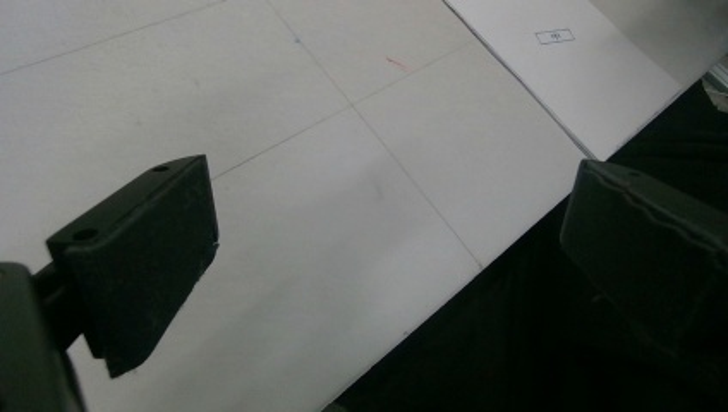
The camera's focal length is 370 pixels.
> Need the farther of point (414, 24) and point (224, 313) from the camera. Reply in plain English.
Of point (414, 24) and point (224, 313), the one sitting further away is point (414, 24).
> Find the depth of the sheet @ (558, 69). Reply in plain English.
The z-distance from the camera to the sheet @ (558, 69) is 24.0 centimetres.
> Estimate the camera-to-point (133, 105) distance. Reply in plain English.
In this image, the depth of point (133, 105) is roughly 17.3 centimetres.
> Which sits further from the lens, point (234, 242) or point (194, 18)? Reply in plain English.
Of the pair point (194, 18) and point (234, 242), the one farther out is point (194, 18).
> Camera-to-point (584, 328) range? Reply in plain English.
The distance from the camera to point (584, 328) is 17.6 centimetres.
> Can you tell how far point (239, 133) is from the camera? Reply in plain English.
The distance from the camera to point (239, 133) is 17.9 centimetres.
